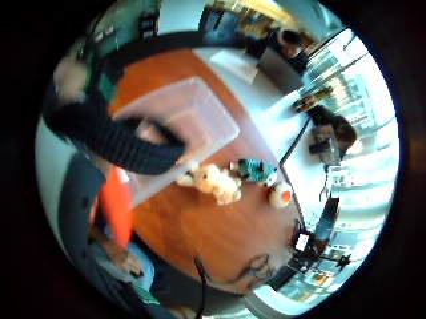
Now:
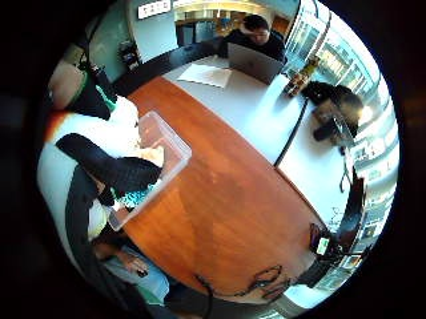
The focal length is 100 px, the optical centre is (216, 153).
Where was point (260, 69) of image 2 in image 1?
[283, 80]
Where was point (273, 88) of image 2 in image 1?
[286, 99]
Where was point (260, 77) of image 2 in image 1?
[281, 86]
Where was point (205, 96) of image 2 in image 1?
[235, 85]
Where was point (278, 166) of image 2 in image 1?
[283, 165]
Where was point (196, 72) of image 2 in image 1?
[226, 59]
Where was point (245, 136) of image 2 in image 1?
[262, 132]
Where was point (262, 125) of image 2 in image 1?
[275, 128]
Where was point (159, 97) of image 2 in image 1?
[187, 68]
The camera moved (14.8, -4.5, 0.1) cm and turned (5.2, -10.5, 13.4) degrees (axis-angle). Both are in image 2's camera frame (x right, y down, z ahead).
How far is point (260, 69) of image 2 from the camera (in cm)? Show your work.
In image 1: (283, 80)
Lens distortion: too large to triangulate
Depth by eye ≈ 46.1 cm
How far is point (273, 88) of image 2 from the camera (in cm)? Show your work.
In image 1: (286, 99)
Lens distortion: too large to triangulate
Depth by eye ≈ 52.4 cm
